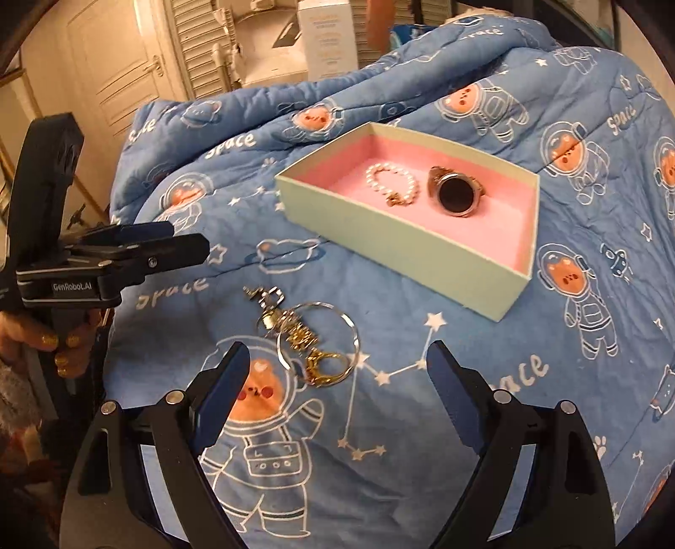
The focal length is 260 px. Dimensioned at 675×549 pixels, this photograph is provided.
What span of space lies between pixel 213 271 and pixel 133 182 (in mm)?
239

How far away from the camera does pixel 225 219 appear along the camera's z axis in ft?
0.773

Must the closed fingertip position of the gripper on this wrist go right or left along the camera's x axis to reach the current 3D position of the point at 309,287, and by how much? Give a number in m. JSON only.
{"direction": "left", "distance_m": 0.021}

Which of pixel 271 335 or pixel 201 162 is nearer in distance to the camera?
pixel 271 335

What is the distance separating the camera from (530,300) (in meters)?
0.154

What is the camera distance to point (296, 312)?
0.567 ft

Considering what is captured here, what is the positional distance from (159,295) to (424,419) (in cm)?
21.7

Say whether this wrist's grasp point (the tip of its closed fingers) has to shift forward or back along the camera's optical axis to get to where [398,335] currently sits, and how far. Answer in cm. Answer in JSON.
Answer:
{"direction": "forward", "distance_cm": 2.6}

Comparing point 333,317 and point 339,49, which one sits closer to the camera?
point 333,317

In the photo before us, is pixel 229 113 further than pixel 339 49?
No

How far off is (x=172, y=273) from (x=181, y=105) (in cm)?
27.2

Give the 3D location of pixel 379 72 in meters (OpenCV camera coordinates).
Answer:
(0.068, -0.315, 0.318)

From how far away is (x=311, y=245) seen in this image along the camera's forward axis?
0.697 feet

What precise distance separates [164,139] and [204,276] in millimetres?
225

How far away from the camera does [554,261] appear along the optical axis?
6.82 inches

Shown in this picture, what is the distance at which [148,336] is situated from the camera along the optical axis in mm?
159

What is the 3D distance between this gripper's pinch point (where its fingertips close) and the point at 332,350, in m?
0.028

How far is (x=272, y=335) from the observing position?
0.162 metres

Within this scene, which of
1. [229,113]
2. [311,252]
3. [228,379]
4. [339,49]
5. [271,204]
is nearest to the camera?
[228,379]

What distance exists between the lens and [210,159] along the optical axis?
0.286 meters

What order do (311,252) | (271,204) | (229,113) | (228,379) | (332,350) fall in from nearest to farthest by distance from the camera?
(228,379) < (332,350) < (311,252) < (271,204) < (229,113)

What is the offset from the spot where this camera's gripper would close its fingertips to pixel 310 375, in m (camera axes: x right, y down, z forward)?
(-0.017, 0.024, 0.014)

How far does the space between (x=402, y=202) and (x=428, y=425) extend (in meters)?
0.189

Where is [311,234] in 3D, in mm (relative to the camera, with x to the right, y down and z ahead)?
(-22, -32, 221)

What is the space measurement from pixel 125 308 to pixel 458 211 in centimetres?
31.6

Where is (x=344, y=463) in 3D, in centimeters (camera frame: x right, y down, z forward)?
(0.4, 10.0, 10.9)

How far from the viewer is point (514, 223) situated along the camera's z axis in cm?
20.8
